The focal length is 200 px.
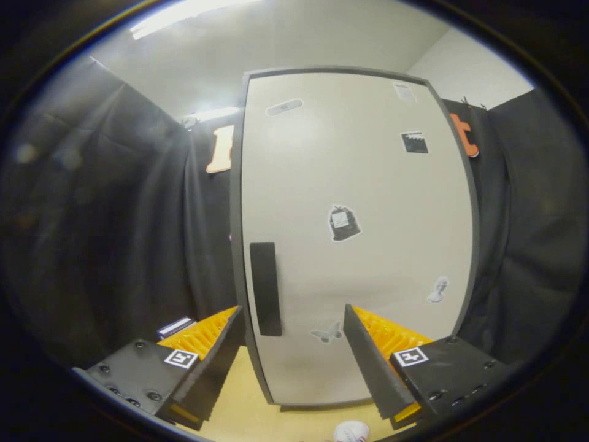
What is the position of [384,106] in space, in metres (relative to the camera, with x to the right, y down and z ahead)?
(0.137, -0.204, 0.239)

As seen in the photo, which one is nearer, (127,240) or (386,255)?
(386,255)

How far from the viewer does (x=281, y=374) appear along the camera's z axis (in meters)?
0.24

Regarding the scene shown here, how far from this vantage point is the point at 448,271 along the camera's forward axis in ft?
0.73

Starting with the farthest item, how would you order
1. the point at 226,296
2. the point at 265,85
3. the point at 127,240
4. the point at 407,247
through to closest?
the point at 226,296 > the point at 127,240 > the point at 265,85 > the point at 407,247

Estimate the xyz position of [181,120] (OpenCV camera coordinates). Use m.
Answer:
(-0.615, -0.638, 0.838)

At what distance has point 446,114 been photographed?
22.4 cm

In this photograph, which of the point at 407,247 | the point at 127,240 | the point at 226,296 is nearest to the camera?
the point at 407,247

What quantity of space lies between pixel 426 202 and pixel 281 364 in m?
0.36

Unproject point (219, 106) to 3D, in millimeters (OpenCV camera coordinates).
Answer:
(-721, -1258, 1527)

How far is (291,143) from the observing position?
10.05 inches

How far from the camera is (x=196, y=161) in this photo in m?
0.89

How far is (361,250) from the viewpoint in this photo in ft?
0.78

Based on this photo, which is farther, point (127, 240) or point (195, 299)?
point (195, 299)

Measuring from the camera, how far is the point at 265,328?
222mm

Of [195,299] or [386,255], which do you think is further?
[195,299]

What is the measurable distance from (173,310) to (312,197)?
928 mm

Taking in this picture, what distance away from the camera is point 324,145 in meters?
0.25

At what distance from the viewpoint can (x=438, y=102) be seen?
0.741 ft

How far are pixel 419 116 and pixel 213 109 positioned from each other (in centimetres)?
193.5

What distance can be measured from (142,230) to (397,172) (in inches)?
34.60

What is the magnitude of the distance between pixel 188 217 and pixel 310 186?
2.745 feet

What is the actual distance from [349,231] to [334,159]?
4.23 inches
